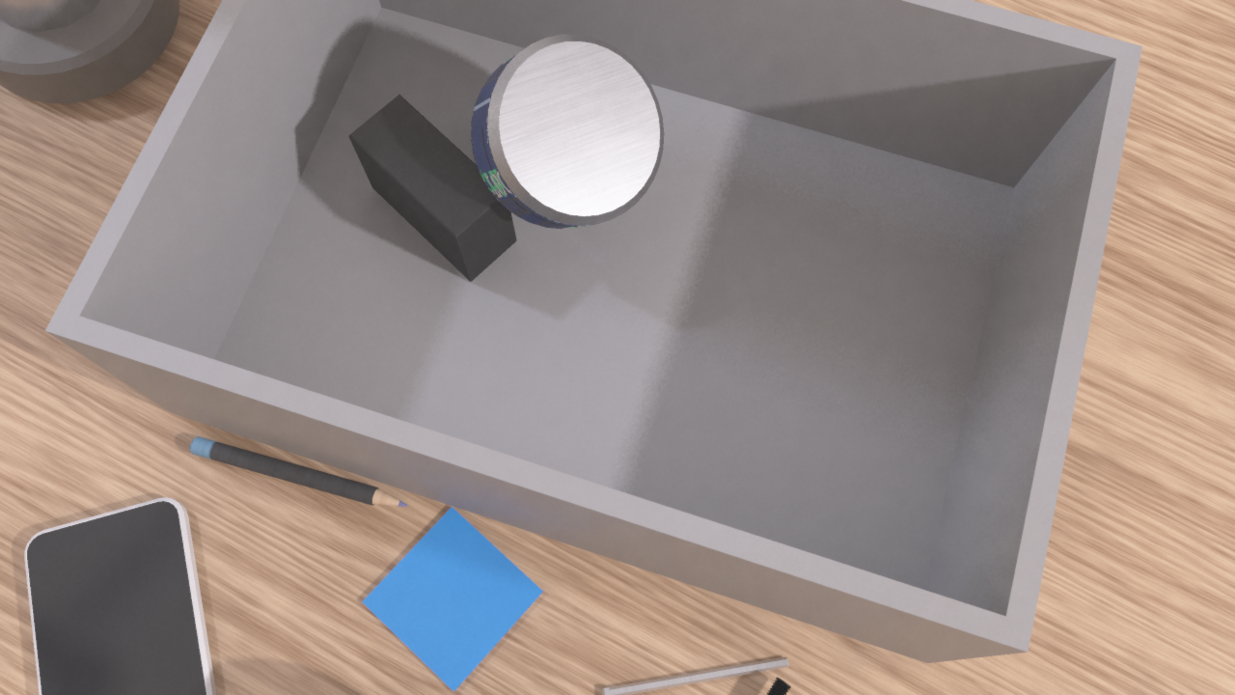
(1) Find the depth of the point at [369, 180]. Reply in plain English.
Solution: In this image, the depth of the point at [369, 180] is roughly 53.6 cm.
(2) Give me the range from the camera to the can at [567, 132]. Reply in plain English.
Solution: Along the camera's viewing axis, the can at [567, 132] is 45.8 cm out.
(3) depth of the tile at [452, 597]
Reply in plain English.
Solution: From the lens, the tile at [452, 597] is about 47.9 cm away.
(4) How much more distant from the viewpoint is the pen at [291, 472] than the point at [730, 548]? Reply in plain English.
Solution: The pen at [291, 472] sits deeper in the scene than the point at [730, 548], by 12.0 cm.
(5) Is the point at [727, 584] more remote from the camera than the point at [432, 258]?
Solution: nope
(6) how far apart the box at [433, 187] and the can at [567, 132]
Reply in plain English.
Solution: The can at [567, 132] lies at a distance from the box at [433, 187] of about 7.2 cm.
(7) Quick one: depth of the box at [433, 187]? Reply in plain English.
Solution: By my estimate, the box at [433, 187] is 48.5 cm from the camera.
